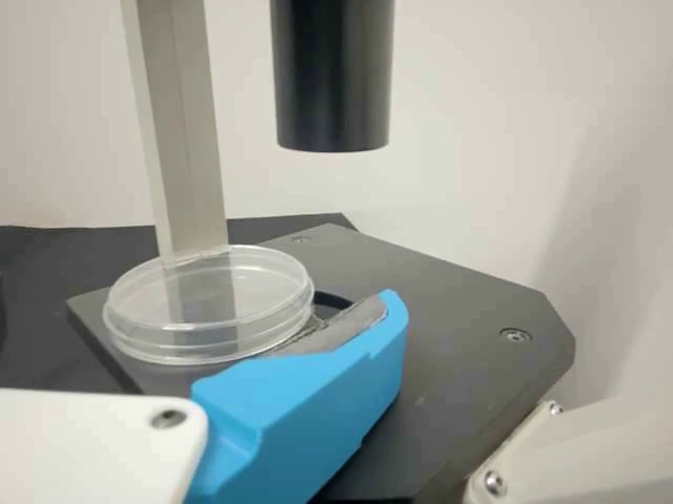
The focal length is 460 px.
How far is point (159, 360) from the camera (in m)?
0.179
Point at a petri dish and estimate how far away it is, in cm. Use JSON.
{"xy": [223, 307], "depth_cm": 20.3}
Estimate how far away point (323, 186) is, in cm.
102.5
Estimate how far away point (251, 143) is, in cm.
96.9
